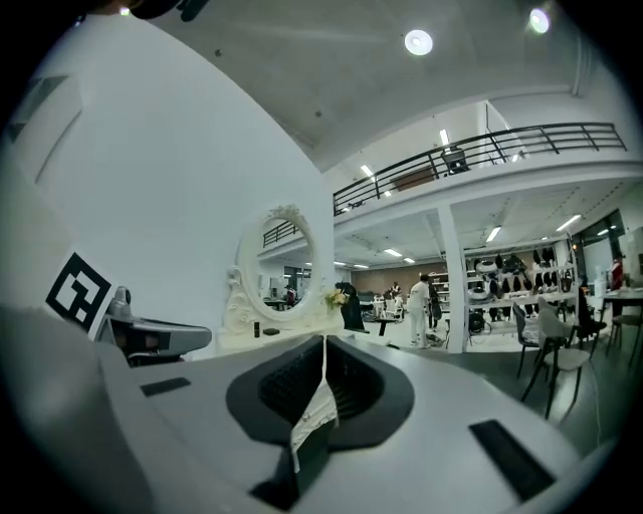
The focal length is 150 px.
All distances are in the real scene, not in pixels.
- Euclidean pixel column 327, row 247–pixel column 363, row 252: 422 centimeters.
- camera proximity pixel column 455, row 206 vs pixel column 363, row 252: Pixel column 455, row 206.
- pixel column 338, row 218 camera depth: 350 centimeters.
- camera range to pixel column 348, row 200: 355 centimeters.
